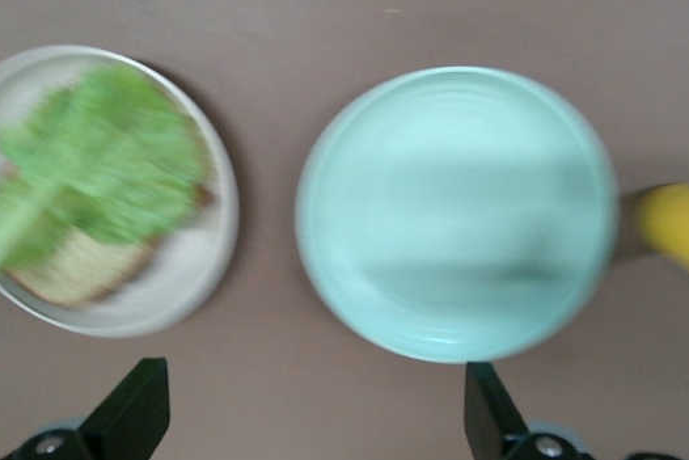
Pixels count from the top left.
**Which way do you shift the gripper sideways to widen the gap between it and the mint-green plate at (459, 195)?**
Left.

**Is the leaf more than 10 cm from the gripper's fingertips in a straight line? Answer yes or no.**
Yes.

